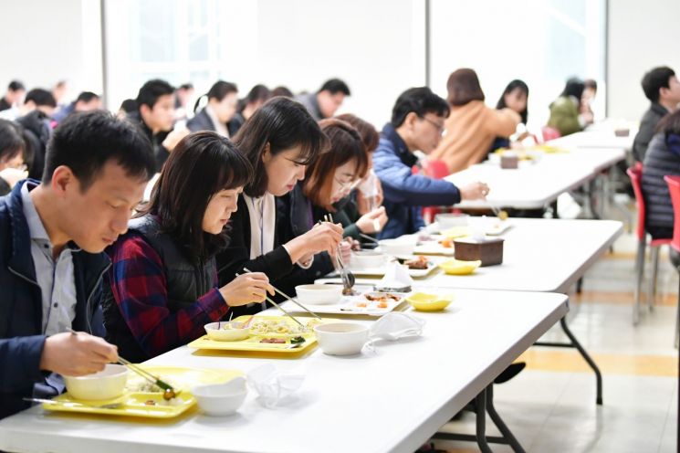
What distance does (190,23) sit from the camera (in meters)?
11.8

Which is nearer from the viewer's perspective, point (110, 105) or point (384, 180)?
point (384, 180)

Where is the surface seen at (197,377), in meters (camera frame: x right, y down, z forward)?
(-0.27, 0.29, 1.95)

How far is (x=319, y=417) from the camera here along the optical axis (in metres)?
1.75

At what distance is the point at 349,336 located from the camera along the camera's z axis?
7.11 feet

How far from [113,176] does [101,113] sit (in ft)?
0.44

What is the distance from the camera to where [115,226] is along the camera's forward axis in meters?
1.88

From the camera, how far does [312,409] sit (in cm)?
180

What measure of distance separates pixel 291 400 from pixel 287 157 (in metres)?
1.25

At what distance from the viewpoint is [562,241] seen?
3.79m

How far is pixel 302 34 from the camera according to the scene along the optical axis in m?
11.5

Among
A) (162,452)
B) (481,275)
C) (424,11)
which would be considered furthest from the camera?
(424,11)

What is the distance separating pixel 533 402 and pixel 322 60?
25.4 feet

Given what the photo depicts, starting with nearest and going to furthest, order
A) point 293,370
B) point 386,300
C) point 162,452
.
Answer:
point 162,452
point 293,370
point 386,300

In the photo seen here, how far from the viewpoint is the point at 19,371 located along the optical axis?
5.72ft

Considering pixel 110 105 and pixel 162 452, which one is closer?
pixel 162 452

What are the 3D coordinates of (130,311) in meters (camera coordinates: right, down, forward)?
(-0.47, 0.19, 2.31)

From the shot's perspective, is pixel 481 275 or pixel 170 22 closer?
pixel 481 275

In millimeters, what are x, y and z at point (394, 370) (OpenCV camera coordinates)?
(111, 291, 2074)

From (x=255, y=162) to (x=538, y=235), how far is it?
145cm

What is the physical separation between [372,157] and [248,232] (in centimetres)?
161

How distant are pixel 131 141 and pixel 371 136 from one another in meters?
2.11

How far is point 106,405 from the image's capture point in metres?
1.78
